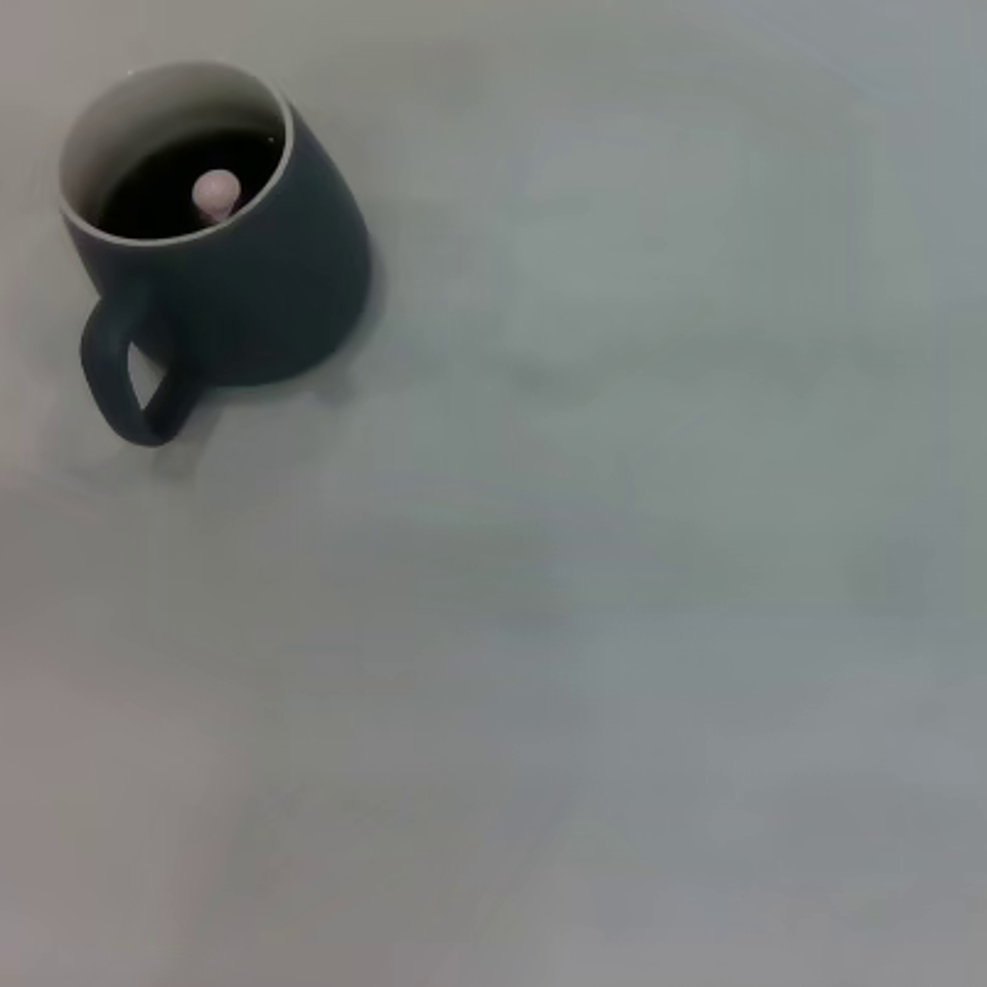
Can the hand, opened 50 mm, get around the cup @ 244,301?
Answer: Nope
